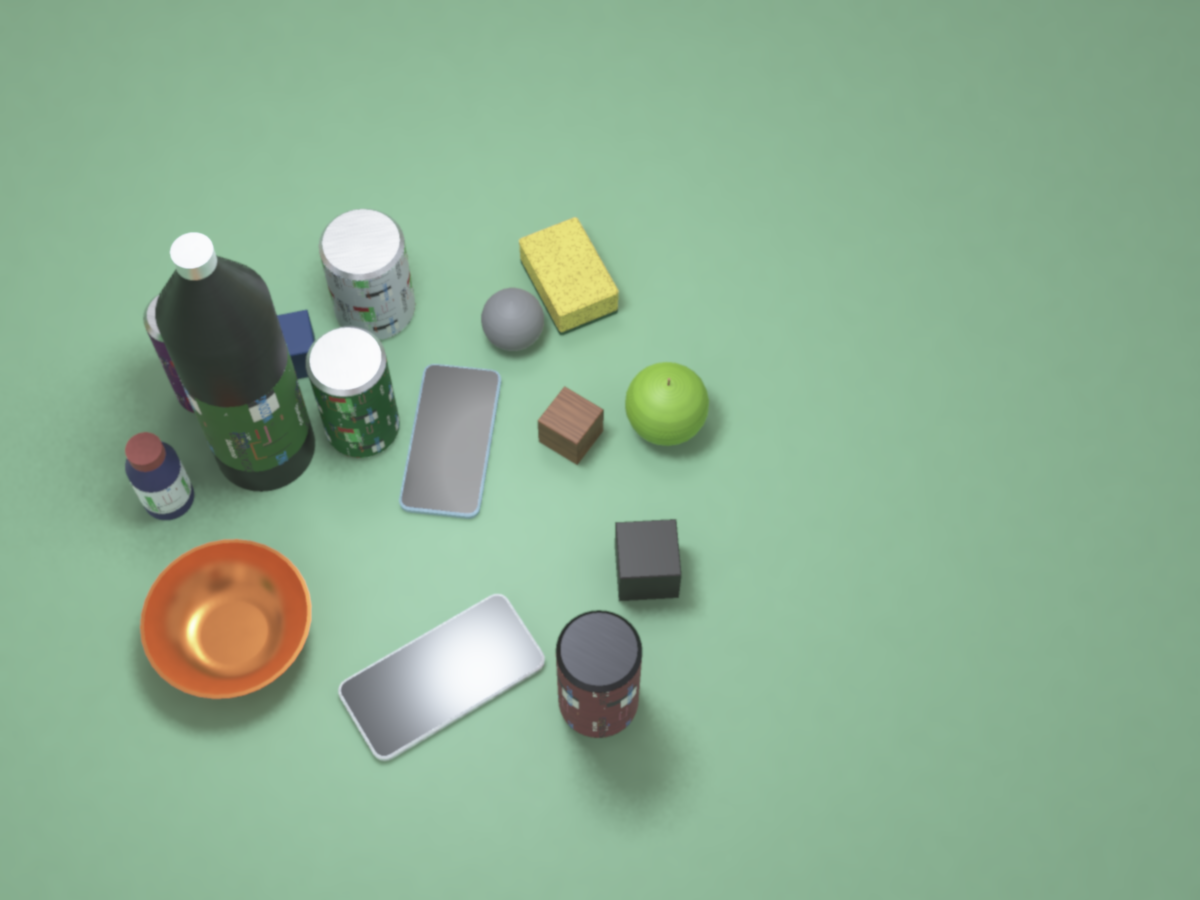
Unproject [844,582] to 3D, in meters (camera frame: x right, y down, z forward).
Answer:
(0.207, 0.112, 1.445)

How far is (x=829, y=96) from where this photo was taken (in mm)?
1678

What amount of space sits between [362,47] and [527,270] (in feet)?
1.048

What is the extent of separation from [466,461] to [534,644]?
0.180 m

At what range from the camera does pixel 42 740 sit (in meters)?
1.379

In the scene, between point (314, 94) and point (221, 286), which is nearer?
point (221, 286)

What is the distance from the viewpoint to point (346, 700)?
1.387m

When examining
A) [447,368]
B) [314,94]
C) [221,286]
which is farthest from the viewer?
[314,94]

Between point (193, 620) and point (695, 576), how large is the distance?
422 mm

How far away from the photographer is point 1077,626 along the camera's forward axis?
142.8cm

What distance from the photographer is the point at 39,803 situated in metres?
1.356

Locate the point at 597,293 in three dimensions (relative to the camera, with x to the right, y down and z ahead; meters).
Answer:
(-0.002, -0.140, 1.529)

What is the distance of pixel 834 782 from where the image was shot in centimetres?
136.7

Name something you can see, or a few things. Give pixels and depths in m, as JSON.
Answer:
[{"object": "ball", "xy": [512, 319], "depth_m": 1.499}, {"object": "bottle", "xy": [158, 477], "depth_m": 1.406}]

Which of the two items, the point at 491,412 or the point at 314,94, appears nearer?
the point at 491,412

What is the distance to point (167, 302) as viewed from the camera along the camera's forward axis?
126.4cm

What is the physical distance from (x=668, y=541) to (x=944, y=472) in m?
0.266

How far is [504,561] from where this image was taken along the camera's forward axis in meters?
1.452
